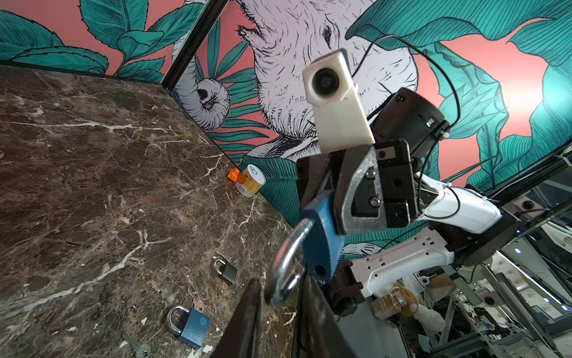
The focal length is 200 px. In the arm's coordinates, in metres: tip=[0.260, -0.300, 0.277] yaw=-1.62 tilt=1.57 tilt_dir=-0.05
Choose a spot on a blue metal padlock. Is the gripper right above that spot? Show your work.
Blue metal padlock: pixel (320, 239)
Where the gripper would land: (278, 288)
Offset right in the picture ≈ 0.007 m
Offset up in the picture ≈ 0.015 m
Picture right, in the arm's axes = (cos(yaw), sin(yaw)) = (cos(-1.62), sin(-1.62)) = (-0.049, -0.999)
Picture up, in the arm's axes = (-sin(yaw), cos(yaw)) = (0.999, -0.049)
Move = offset right × picture right + offset up × picture up = 0.007 × (-0.049, -0.999) + 0.015 × (0.999, -0.049) = (0.015, -0.008) m
Target = tip + move = (0.260, -0.300) + (0.015, -0.008) = (0.275, -0.308) m
Length of the move = √(0.015² + (-0.008)²) = 0.017 m
Lined up (within 0.02 m)? 0.017 < 0.02, so yes
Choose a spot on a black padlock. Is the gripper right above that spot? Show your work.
Black padlock: pixel (225, 270)
Where the gripper would land: (278, 288)
Offset right in the picture ≈ 0.087 m (measured in the arm's xy plane; from this camera angle, the point appears left of the landing spot)
Offset up in the picture ≈ 0.209 m
Picture right, in the arm's axes = (cos(yaw), sin(yaw)) = (cos(-1.62), sin(-1.62)) = (-0.049, -0.999)
Picture up, in the arm's axes = (-sin(yaw), cos(yaw)) = (0.999, -0.049)
Move = offset right × picture right + offset up × picture up = 0.087 × (-0.049, -0.999) + 0.209 × (0.999, -0.049) = (0.205, -0.097) m
Target = tip + move = (0.260, -0.300) + (0.205, -0.097) = (0.465, -0.397) m
Length of the move = √(0.205² + (-0.097)²) = 0.227 m
Lined up (within 0.02 m)? 0.227 ≥ 0.02, so no
